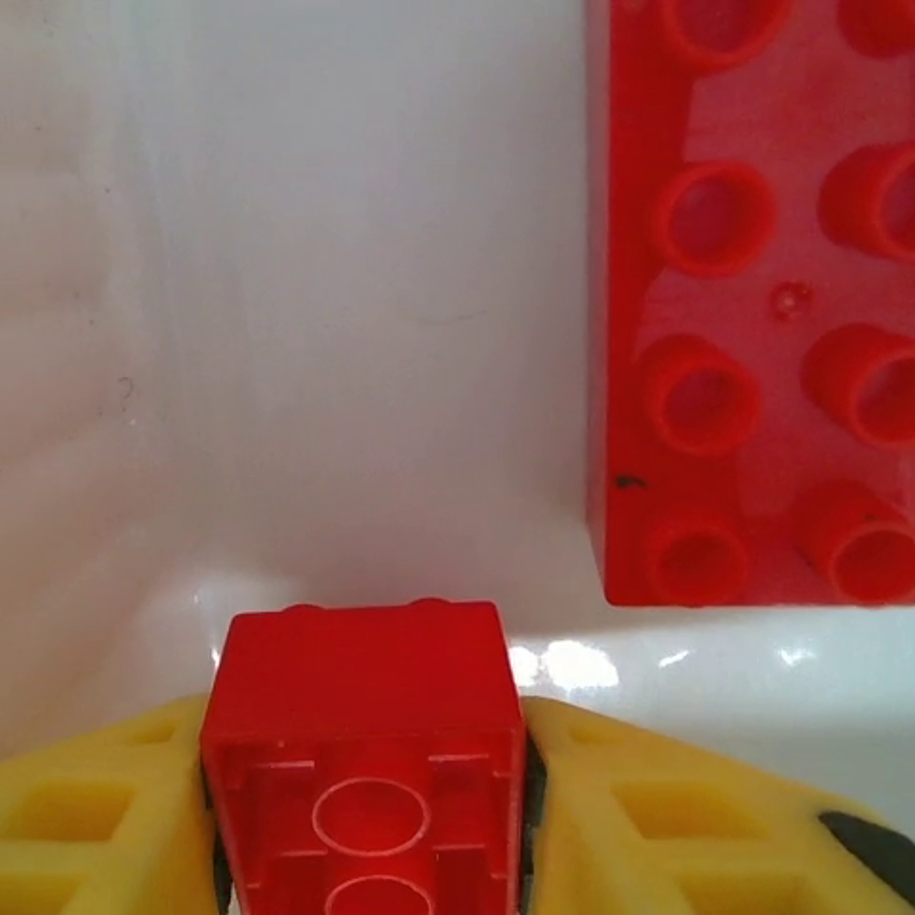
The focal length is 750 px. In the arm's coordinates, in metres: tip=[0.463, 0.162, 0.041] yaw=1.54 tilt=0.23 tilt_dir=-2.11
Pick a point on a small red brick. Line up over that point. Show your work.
Small red brick: at (357, 725)
Spot straight below the gripper: (376, 731)
Gap right in the picture ≈ 0.001 m
Gap up in the picture ≈ 0.012 m
Picture right, in the arm's axes = (cos(yaw), sin(yaw)) = (cos(1.54), sin(1.54)) = (0.031, 1.000)
Picture up, in the arm's axes = (-sin(yaw), cos(yaw)) = (-1.000, 0.031)
Move = gap right × picture right + gap up × picture up = 0.001 × (0.031, 1.000) + 0.012 × (-1.000, 0.031) = (-0.012, 0.001) m
New position = tip + move = (0.463, 0.162) + (-0.012, 0.001) = (0.451, 0.163) m
Length of the move = √((-0.012)² + 0.001²) = 0.012 m
Lined up already (within 0.02 m)? 0.012 < 0.02, so yes
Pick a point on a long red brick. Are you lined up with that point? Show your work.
Long red brick: at (786, 286)
Spot straight below the gripper: (376, 731)
Gap right in the picture ≈ 0.038 m
Gap up in the picture ≈ 0.056 m
Picture right, in the arm's axes = (cos(yaw), sin(yaw)) = (cos(1.54), sin(1.54)) = (0.031, 1.000)
Picture up, in the arm's axes = (-sin(yaw), cos(yaw)) = (-1.000, 0.031)
Move = gap right × picture right + gap up × picture up = 0.038 × (0.031, 1.000) + 0.056 × (-1.000, 0.031) = (-0.055, 0.040) m
New position = tip + move = (0.463, 0.162) + (-0.055, 0.040) = (0.408, 0.202) m
Length of the move = √((-0.055)² + 0.040²) = 0.068 m
Lined up (within 0.02 m)? 0.068 ≥ 0.02, so no
